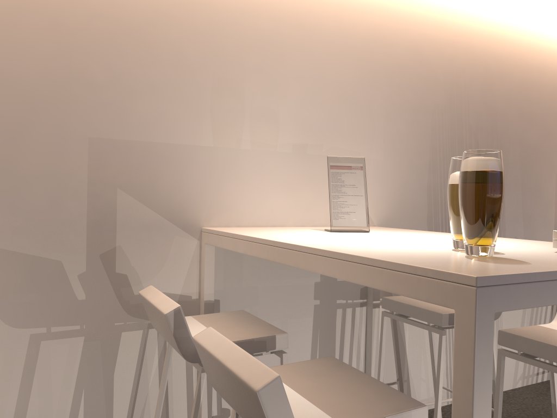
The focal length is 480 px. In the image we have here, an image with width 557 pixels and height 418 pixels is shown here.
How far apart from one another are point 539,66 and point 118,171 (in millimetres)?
2856

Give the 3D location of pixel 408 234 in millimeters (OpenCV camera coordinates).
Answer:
(535, 107, 1991)

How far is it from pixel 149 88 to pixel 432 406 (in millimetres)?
2386

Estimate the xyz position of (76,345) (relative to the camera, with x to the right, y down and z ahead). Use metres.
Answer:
(-0.81, 0.55, 1.95)

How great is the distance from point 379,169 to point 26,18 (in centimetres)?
179

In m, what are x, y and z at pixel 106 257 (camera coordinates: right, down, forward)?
(-0.71, 0.20, 1.99)

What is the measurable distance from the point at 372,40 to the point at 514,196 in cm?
146

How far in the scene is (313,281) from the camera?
246 centimetres

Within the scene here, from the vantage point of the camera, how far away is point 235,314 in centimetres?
198

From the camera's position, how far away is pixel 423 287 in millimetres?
969

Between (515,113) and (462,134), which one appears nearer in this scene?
(462,134)

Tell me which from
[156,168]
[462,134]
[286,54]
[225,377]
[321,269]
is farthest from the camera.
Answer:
[462,134]

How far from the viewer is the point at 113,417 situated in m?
2.02

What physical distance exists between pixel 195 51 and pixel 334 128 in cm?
80

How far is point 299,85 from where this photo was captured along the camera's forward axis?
7.88ft

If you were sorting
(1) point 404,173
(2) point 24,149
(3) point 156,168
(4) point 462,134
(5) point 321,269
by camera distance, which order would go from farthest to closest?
1. (4) point 462,134
2. (1) point 404,173
3. (3) point 156,168
4. (2) point 24,149
5. (5) point 321,269

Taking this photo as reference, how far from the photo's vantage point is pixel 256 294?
2.32 meters

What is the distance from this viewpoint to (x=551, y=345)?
1.64 meters

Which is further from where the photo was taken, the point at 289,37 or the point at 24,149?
the point at 289,37

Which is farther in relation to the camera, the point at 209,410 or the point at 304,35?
the point at 304,35

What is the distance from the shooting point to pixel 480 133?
3.01 metres

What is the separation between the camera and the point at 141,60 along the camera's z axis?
80.3 inches

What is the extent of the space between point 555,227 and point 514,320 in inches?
29.3
